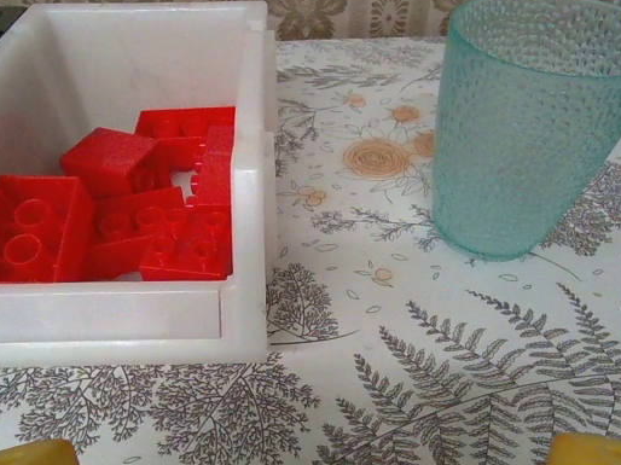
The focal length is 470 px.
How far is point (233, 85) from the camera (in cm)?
26.3
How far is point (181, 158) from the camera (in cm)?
25.7
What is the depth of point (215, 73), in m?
0.257
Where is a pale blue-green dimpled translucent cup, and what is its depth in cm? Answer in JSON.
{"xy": [534, 125], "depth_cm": 16.3}
